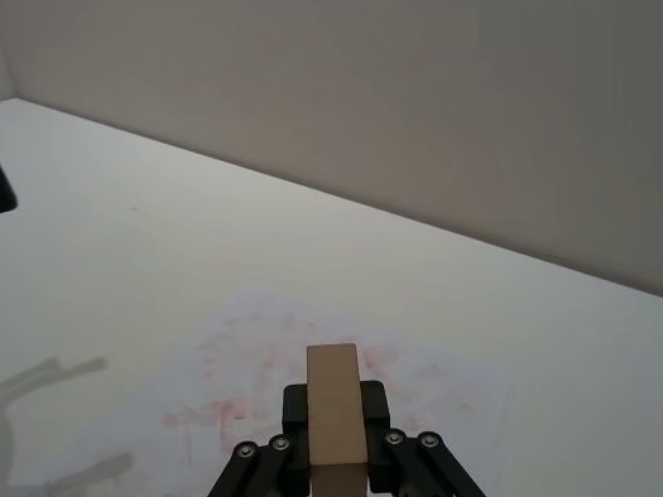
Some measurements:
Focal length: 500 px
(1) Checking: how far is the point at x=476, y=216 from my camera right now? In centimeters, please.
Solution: roughly 44.9 centimeters
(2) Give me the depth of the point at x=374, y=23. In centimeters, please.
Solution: roughly 41.9 centimeters
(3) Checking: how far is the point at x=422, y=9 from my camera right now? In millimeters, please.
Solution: roughly 393 millimeters
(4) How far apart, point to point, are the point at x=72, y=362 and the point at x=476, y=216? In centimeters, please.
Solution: roughly 34.2 centimeters
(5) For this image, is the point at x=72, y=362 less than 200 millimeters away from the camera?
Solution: no
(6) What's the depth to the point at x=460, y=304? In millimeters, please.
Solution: roughly 375 millimeters
